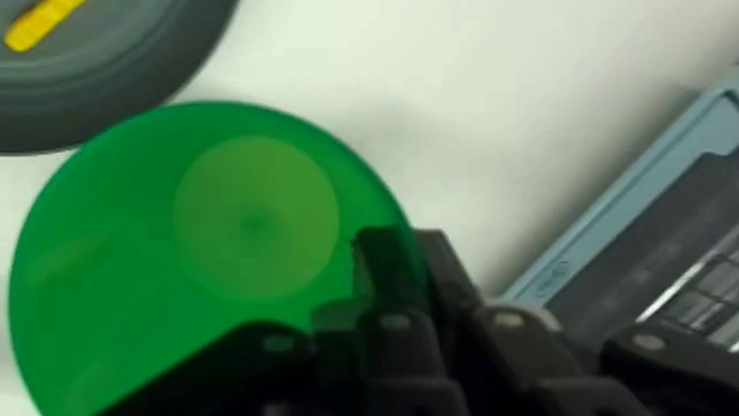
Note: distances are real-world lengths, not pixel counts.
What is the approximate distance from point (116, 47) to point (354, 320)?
1.000 feet

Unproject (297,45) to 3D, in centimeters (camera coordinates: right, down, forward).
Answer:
(-3.7, -8.2, 42.3)

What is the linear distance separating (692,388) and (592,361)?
0.016m

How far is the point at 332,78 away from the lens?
437mm

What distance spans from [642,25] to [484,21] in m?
0.077

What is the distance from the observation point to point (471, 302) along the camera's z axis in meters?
0.141

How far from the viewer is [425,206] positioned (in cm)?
49.6

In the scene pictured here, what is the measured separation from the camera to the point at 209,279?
0.652 ft

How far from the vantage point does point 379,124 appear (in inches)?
18.05

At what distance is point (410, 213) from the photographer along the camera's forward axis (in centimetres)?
49.8

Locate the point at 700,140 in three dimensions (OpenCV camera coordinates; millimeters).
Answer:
(153, -32, 425)

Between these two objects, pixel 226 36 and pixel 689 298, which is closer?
pixel 226 36

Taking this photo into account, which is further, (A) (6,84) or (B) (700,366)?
(A) (6,84)

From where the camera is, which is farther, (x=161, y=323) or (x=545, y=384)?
(x=161, y=323)

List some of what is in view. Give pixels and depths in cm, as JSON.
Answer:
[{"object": "cup", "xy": [125, 257], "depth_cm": 18.7}]

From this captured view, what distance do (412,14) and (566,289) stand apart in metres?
0.172

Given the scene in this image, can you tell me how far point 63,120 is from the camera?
0.405 m

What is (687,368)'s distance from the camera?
4.81 inches
